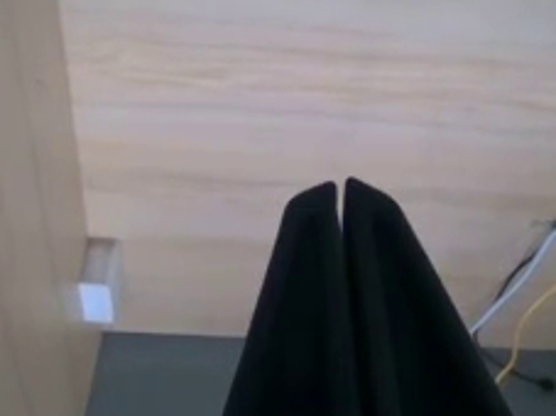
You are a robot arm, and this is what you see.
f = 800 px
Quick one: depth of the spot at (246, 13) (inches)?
The depth is 33.7 inches.
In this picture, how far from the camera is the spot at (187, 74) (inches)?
Around 35.7 inches.
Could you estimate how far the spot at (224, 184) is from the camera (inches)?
40.2 inches or so.
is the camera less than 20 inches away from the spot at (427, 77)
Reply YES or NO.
NO.
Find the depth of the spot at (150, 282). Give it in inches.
Approximately 45.2 inches.
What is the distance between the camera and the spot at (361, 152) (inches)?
The spot at (361, 152) sits about 39.1 inches away.
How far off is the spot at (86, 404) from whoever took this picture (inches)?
44.7 inches, roughly.
